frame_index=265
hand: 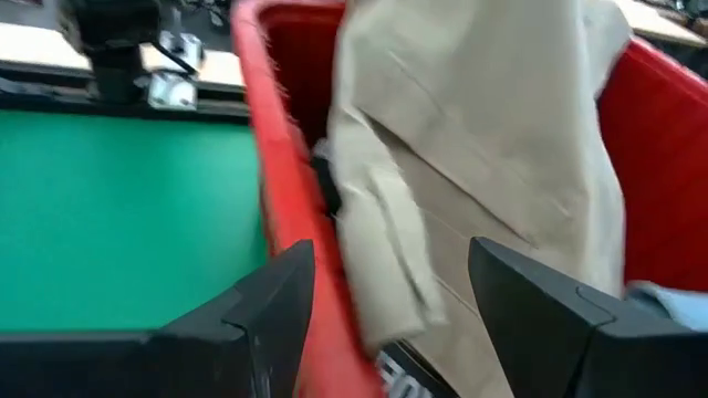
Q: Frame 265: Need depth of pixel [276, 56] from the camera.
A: 320 mm
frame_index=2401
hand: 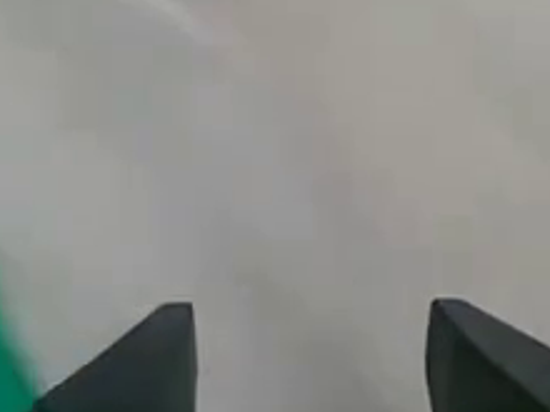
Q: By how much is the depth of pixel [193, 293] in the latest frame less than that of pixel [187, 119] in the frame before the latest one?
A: 309 mm
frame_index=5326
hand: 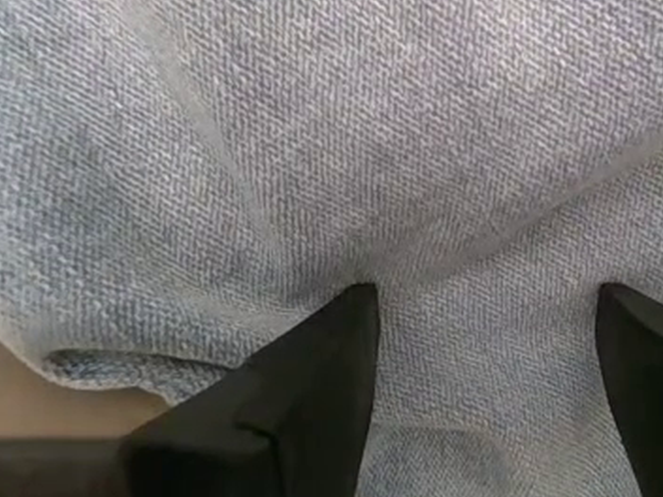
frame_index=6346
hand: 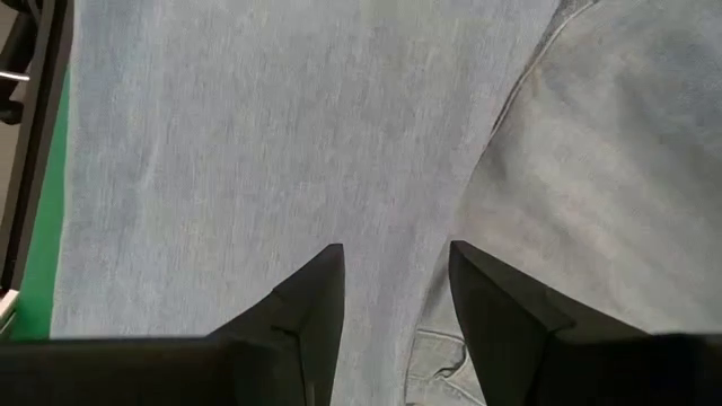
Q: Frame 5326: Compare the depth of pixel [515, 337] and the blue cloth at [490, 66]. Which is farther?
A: pixel [515, 337]
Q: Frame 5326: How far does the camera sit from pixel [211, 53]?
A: 94 mm
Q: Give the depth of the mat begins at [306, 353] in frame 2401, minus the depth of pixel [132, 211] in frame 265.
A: -191 mm
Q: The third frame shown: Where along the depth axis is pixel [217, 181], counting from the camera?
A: 103 mm
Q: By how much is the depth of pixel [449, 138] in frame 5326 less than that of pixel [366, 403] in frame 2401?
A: 85 mm
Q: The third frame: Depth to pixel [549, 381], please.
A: 113 mm
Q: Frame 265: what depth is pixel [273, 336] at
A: 73 mm
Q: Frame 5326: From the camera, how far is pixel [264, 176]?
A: 101 mm
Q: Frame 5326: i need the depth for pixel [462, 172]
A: 96 mm
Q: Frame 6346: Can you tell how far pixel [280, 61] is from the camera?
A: 216 mm
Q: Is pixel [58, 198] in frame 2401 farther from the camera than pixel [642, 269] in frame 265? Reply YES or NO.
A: NO
